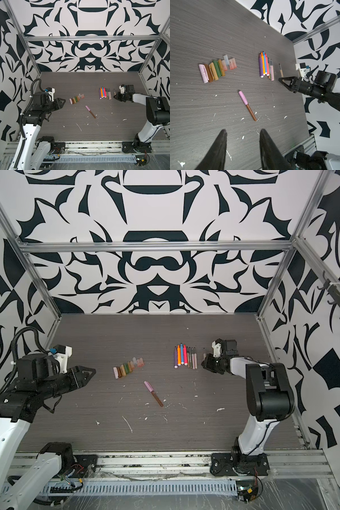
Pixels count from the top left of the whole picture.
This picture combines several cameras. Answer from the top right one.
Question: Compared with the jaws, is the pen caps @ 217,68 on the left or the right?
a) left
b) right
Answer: a)

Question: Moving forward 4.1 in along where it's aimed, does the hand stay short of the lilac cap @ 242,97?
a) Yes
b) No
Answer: a)

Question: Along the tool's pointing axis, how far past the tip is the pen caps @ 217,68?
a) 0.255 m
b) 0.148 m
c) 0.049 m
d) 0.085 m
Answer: a)

